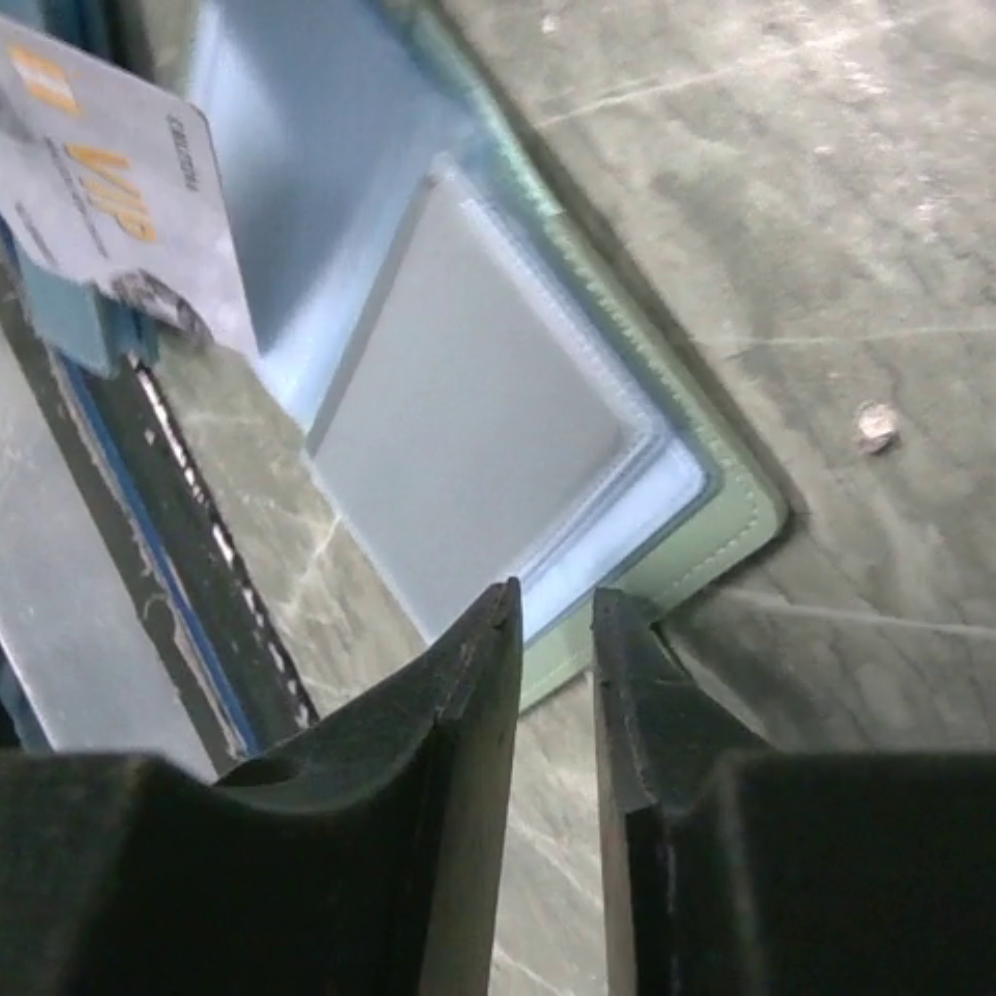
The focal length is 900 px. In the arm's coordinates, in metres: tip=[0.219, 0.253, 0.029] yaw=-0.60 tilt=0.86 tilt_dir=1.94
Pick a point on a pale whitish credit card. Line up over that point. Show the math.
Pale whitish credit card: at (90, 160)
Going straight down, the gripper lands at: (623, 569)
Error right in the picture ≈ -0.082 m
Error up in the picture ≈ 0.067 m
Picture right, in the arm's axes = (cos(yaw), sin(yaw)) = (cos(-0.60), sin(-0.60)) = (0.825, -0.565)
Picture up, in the arm's axes = (-sin(yaw), cos(yaw)) = (0.565, 0.825)
Move = error right × picture right + error up × picture up = -0.082 × (0.825, -0.565) + 0.067 × (0.565, 0.825) = (-0.030, 0.102) m
New position = tip + move = (0.219, 0.253) + (-0.030, 0.102) = (0.189, 0.355) m
Distance to move = √((-0.030)² + 0.102²) = 0.106 m
Already lined up (within 0.02 m)? 0.106 ≥ 0.02, so no
